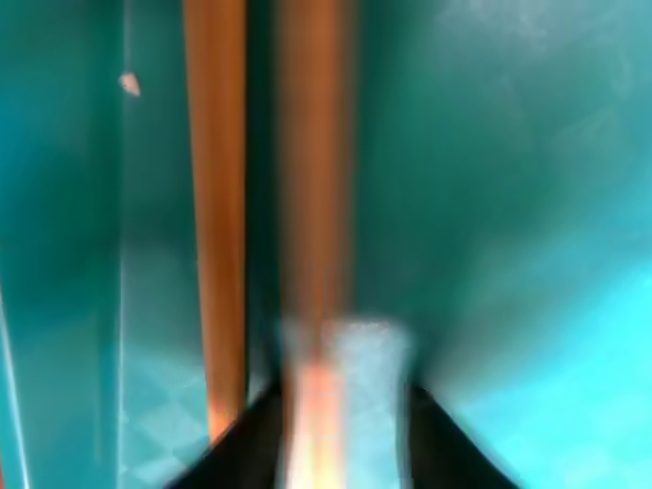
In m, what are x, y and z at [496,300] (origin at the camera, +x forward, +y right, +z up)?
(0.085, 0.034, -0.011)

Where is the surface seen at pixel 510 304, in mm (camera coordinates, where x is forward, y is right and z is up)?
(86, 37, -12)

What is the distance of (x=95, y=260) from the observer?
0.081 m

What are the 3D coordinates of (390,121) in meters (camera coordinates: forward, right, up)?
(0.070, 0.010, 0.020)

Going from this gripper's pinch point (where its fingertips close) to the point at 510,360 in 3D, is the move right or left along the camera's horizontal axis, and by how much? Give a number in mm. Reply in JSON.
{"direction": "right", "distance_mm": 35}

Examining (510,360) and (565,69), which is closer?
(565,69)

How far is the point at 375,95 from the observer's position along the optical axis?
0.068m

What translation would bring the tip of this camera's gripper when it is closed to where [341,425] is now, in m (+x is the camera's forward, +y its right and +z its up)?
(0.005, 0.000, -0.007)

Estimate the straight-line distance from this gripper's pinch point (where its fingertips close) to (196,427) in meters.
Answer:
0.036

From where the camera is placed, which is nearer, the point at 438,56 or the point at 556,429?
the point at 438,56

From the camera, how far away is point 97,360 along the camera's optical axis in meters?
0.092

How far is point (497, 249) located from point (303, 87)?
0.147ft

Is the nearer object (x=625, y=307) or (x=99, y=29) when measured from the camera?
(x=99, y=29)

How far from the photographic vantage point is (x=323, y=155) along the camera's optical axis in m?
0.073

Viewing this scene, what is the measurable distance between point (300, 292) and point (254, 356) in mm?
19

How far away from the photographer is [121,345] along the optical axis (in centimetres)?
9.3

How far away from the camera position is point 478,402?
0.097 meters

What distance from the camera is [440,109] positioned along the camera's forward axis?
69 millimetres

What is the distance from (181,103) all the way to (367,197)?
33 mm

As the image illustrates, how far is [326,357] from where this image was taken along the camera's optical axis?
9.2cm

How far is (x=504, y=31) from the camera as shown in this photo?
6.4cm

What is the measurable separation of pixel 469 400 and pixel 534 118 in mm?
62

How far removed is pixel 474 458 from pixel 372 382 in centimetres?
3.5

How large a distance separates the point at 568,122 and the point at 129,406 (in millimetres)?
106
